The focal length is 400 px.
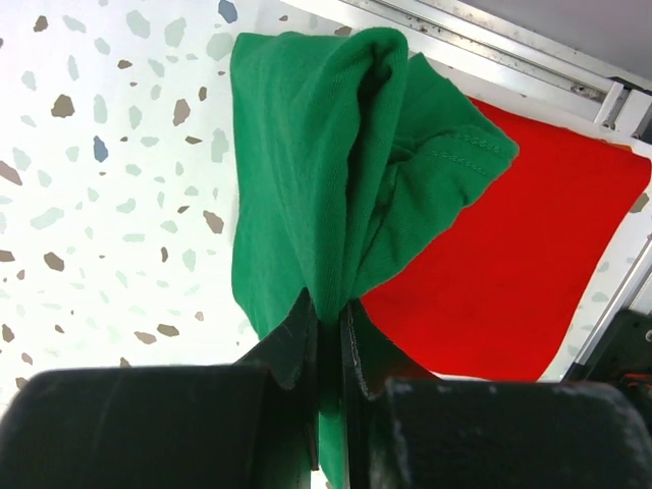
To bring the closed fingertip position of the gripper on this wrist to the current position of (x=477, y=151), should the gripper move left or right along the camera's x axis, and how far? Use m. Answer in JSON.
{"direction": "right", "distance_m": 0.057}

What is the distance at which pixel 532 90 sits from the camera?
12.68 inches

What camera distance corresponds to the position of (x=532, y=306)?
31.6 centimetres

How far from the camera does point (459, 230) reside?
0.968 feet

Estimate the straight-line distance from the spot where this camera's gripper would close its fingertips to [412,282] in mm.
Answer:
165

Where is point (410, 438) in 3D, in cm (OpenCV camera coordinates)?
(0.6, 1.5, 3.1)

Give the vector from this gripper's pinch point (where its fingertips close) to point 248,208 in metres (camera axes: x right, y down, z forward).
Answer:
(-0.064, -0.050, 0.156)

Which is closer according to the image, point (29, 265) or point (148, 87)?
point (148, 87)

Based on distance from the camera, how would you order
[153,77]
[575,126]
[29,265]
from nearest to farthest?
[153,77], [575,126], [29,265]

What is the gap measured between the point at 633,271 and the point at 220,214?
1.231 ft

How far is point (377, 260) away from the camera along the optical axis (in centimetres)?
14.9

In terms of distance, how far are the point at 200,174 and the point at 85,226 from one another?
11.0 cm

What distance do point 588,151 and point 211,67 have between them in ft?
0.93

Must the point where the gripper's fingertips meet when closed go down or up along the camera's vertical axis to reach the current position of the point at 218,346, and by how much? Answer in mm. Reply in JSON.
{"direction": "down", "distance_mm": 73}

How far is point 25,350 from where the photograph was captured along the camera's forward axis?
37.2 centimetres

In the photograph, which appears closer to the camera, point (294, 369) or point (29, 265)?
point (294, 369)

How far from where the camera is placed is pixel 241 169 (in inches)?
12.04

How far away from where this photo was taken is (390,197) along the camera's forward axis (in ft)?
0.50

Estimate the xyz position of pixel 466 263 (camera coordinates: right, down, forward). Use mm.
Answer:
(99, 9, 301)

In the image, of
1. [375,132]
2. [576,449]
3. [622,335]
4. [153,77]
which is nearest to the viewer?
[576,449]

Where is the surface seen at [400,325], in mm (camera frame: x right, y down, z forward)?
(52, 59, 316)

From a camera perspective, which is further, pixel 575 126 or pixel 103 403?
pixel 575 126

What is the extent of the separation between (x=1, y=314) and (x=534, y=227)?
1.515 ft

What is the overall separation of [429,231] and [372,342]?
0.07 m

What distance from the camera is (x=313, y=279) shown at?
0.392ft

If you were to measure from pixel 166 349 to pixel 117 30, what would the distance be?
26.9 cm

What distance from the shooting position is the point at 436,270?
30.1cm
